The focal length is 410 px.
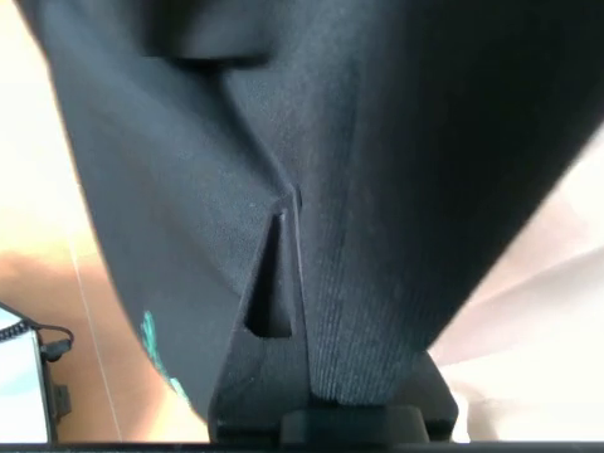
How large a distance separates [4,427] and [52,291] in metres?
0.426

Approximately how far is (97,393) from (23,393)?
0.274 m

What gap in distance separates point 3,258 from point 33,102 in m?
0.557

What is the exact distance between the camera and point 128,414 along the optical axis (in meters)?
0.919

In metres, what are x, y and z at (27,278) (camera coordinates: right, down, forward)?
(-0.712, 0.136, 0.990)

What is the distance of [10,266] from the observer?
38.97 inches

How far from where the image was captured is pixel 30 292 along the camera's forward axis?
3.204 feet

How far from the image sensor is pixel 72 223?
1099mm

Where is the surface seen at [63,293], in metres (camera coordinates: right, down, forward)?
(-0.619, 0.175, 1.001)

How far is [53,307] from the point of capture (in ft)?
3.203

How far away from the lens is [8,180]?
1096 mm

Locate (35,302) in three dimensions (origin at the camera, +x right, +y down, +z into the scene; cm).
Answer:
(-67.4, 19.3, 97.0)

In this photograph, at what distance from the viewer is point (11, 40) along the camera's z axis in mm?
1336

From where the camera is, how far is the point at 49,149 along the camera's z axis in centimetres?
118.7

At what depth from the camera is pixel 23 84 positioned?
126.6 centimetres
